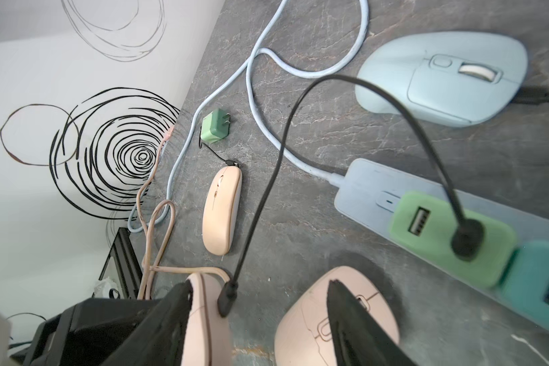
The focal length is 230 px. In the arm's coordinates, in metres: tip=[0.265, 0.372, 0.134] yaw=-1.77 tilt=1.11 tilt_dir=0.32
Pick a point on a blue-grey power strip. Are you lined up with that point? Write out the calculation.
Blue-grey power strip: at (361, 186)
Going straight down, the gripper lands at: (361, 285)
Offset right in the image ≈ 0.016 m
Offset up in the image ≈ 0.063 m
Image right, in the arm's axes = (cos(yaw), sin(yaw)) = (cos(-1.77), sin(-1.77)) = (-0.198, -0.980)
Image up, in the arm's axes = (-sin(yaw), cos(yaw)) = (0.980, -0.198)
Move = offset right × image right + offset up × image up = 0.016 × (-0.198, -0.980) + 0.063 × (0.980, -0.198) = (0.059, -0.028) m
Target = tip + move = (0.265, 0.372) + (0.059, -0.028) = (0.324, 0.344) m
Length of the move = √(0.059² + (-0.028)²) = 0.065 m
Lined up (within 0.02 m)? 0.065 ≥ 0.02, so no
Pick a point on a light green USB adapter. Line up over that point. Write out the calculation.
Light green USB adapter: at (431, 225)
Going straight down, the gripper lands at: (361, 285)
Offset right in the image ≈ 0.058 m
Offset up in the image ≈ 0.025 m
Image right, in the arm's axes = (cos(yaw), sin(yaw)) = (cos(-1.77), sin(-1.77)) = (-0.198, -0.980)
Image up, in the arm's axes = (-sin(yaw), cos(yaw)) = (0.980, -0.198)
Move = offset right × image right + offset up × image up = 0.058 × (-0.198, -0.980) + 0.025 × (0.980, -0.198) = (0.013, -0.062) m
Target = tip + move = (0.265, 0.372) + (0.013, -0.062) = (0.278, 0.310) m
Length of the move = √(0.013² + (-0.062)²) = 0.063 m
Already lined up (within 0.02 m)? 0.063 ≥ 0.02, so no
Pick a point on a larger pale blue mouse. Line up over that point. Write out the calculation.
Larger pale blue mouse: at (441, 74)
Going straight down, the gripper lands at: (361, 285)
Offset right in the image ≈ 0.081 m
Offset up in the image ≈ 0.120 m
Image right, in the arm's axes = (cos(yaw), sin(yaw)) = (cos(-1.77), sin(-1.77)) = (-0.198, -0.980)
Image up, in the arm's axes = (-sin(yaw), cos(yaw)) = (0.980, -0.198)
Move = offset right × image right + offset up × image up = 0.081 × (-0.198, -0.980) + 0.120 × (0.980, -0.198) = (0.102, -0.103) m
Target = tip + move = (0.265, 0.372) + (0.102, -0.103) = (0.367, 0.269) m
Length of the move = √(0.102² + (-0.103)²) = 0.145 m
Already lined up (within 0.02 m)? 0.145 ≥ 0.02, so no
